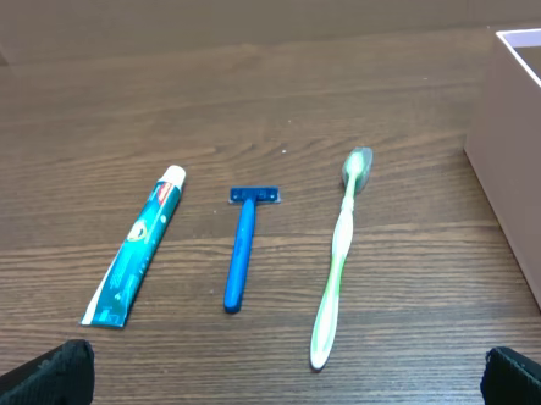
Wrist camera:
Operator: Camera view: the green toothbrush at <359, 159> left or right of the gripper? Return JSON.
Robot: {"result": "right"}
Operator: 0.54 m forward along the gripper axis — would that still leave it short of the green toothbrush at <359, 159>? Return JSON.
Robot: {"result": false}
